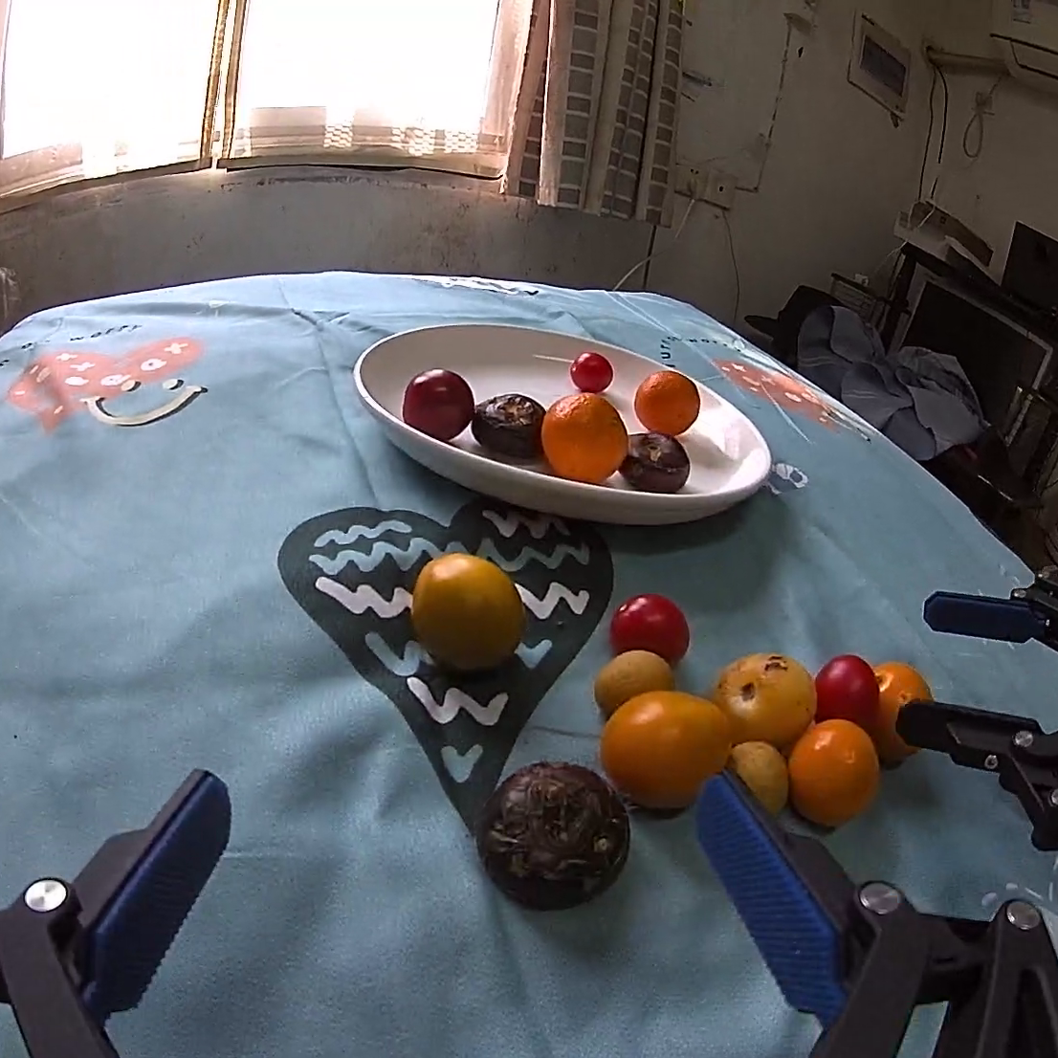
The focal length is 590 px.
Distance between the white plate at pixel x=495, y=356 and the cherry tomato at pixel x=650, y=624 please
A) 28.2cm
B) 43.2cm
A
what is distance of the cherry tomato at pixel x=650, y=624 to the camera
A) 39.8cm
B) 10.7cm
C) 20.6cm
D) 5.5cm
C
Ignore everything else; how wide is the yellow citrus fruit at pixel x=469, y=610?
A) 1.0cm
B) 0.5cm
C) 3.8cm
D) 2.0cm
C
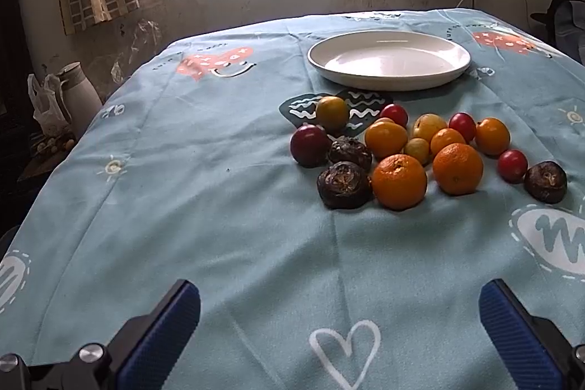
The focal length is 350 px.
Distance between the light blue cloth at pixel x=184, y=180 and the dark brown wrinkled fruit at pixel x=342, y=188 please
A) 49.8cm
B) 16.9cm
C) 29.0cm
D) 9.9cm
B
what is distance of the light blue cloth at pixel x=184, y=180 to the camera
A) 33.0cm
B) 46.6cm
A
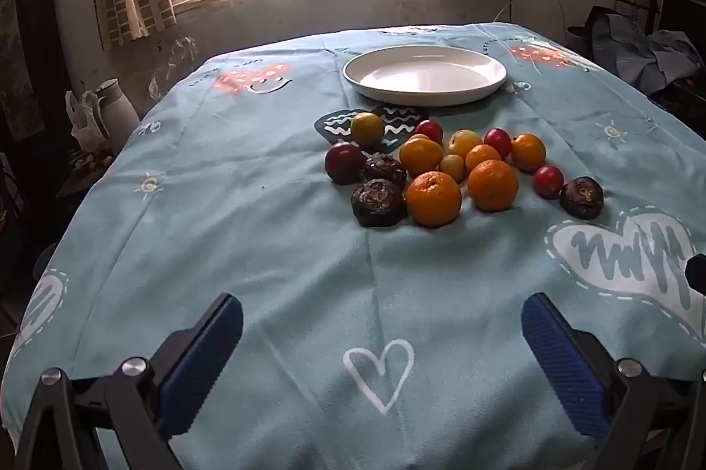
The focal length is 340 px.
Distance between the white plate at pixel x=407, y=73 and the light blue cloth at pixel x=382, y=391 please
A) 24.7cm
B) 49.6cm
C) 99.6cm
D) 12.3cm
B
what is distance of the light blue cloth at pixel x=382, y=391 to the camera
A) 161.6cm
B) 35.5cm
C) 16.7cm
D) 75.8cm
C
